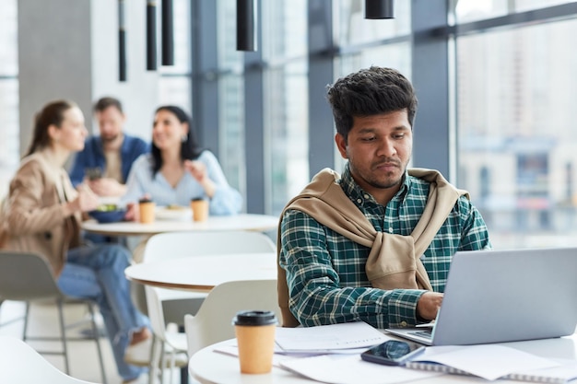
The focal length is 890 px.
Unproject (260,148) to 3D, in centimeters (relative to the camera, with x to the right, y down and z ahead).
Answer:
(-22, -34, 698)

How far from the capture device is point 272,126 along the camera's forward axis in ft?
22.7

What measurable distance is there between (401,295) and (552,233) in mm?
2773

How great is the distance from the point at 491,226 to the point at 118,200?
2381 mm

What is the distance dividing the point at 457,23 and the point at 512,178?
2.87 feet

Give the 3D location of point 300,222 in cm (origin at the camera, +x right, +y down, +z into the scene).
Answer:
(3, 7, 199)

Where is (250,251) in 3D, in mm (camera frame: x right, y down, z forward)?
(-161, 252, 3719)

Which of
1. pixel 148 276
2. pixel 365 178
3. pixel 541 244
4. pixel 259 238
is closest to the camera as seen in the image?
pixel 365 178

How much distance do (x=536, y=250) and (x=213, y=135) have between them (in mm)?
6507

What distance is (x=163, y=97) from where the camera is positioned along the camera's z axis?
7926 millimetres

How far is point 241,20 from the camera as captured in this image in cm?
316

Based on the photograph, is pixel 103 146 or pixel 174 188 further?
pixel 103 146

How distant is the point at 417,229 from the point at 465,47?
2.40 metres

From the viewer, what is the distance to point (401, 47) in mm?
4777

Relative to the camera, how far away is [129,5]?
757cm

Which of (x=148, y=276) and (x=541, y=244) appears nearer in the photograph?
(x=148, y=276)

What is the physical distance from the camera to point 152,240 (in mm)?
3635

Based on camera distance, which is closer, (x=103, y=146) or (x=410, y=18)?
(x=410, y=18)

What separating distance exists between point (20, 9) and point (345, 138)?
584 centimetres

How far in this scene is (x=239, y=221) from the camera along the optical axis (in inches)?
186

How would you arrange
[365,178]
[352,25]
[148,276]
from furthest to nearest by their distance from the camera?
[352,25] → [148,276] → [365,178]

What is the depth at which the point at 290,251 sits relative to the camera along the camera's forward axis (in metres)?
1.97

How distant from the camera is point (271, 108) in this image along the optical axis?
690 centimetres
